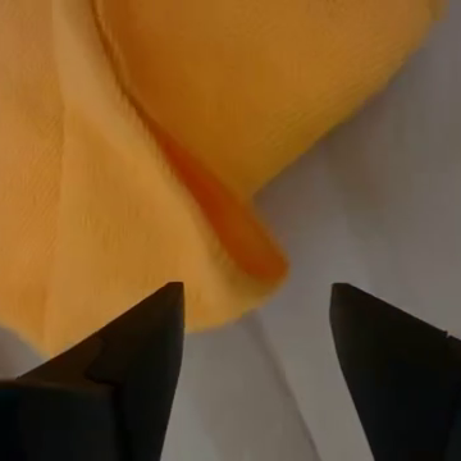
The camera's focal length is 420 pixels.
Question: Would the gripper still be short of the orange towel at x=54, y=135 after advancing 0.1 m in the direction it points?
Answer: nope

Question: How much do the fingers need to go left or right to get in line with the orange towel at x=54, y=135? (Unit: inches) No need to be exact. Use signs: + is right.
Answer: -3

